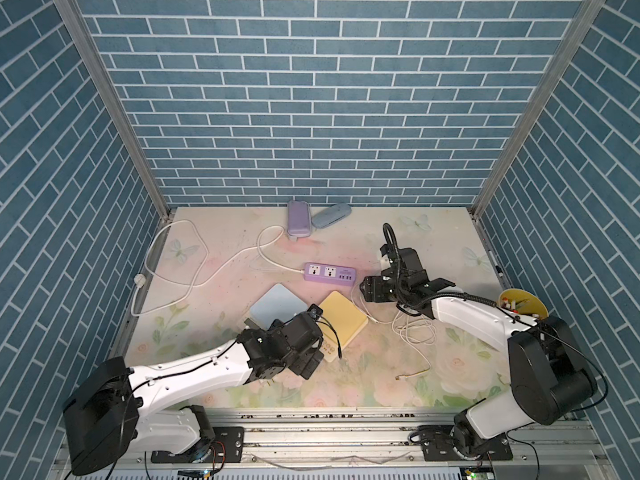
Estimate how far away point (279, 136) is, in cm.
103.0
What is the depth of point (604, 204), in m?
0.740
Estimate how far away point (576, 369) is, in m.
0.462
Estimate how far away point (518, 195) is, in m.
1.049
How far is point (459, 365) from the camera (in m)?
0.875
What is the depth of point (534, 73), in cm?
89.0
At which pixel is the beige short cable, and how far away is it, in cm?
(425, 370), 86.0 cm
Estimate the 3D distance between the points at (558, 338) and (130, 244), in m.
1.101
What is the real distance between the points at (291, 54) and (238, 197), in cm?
54.2
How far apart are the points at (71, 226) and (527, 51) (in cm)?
122.0
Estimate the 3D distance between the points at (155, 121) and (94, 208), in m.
0.318
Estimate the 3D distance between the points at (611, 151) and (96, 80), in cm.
125.4
